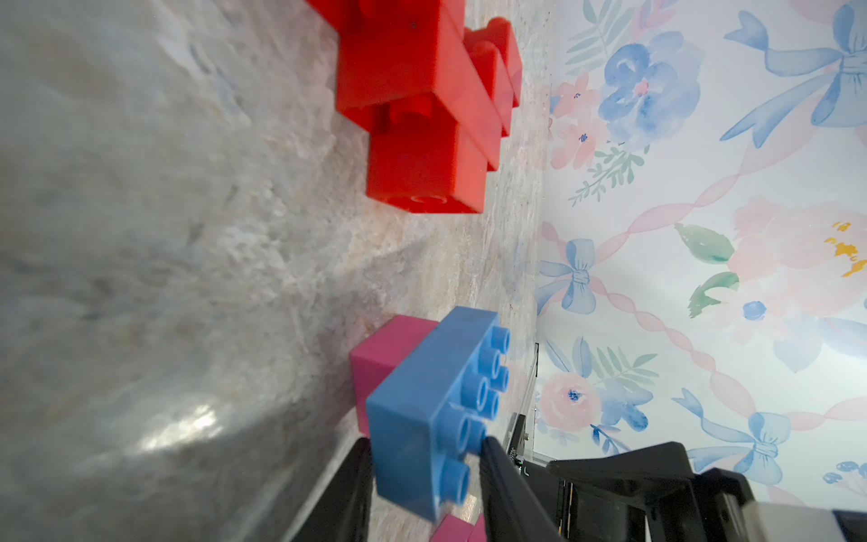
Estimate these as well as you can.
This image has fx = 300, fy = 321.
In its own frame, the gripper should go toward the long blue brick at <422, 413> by 1 mm left and 28 mm up.
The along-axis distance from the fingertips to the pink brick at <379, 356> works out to 12 mm.
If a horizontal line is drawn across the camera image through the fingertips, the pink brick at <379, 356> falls above it.
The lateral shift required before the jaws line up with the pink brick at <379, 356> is 15 mm left.
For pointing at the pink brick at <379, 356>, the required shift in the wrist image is up.
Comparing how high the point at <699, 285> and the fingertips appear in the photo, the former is higher.
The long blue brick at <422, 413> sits 73 mm from the camera.
